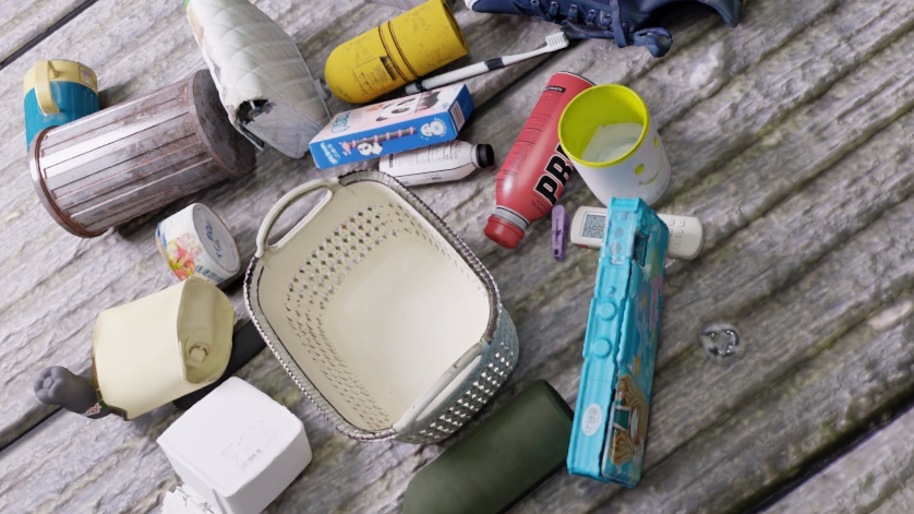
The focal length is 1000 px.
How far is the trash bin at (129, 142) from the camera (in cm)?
109.2
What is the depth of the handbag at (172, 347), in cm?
98.5
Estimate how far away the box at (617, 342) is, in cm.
83.1
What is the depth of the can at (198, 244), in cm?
103.5
